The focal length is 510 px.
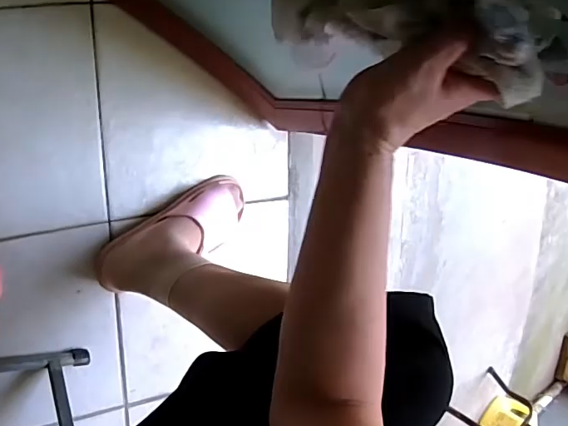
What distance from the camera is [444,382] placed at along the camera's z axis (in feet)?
1.54

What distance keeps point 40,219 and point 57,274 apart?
0.284 ft

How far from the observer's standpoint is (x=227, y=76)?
756 mm

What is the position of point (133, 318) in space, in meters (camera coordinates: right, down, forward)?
(-0.229, 0.161, 0.743)

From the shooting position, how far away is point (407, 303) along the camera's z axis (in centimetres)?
50.0

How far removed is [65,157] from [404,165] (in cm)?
68.5

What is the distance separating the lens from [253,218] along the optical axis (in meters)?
0.81

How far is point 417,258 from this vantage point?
116.1 cm

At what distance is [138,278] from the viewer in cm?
61.9

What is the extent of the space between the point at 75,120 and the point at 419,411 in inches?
21.38

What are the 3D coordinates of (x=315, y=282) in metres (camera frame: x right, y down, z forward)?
(0.024, 0.050, 0.372)

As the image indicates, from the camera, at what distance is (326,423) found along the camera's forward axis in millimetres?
321

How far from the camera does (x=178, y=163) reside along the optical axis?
748mm

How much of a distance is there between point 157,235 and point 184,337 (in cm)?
20.7

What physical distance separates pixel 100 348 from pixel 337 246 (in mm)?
501

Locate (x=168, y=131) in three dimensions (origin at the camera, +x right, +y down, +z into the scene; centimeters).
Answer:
(-16.2, -12.1, 73.0)

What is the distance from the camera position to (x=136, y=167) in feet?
2.31
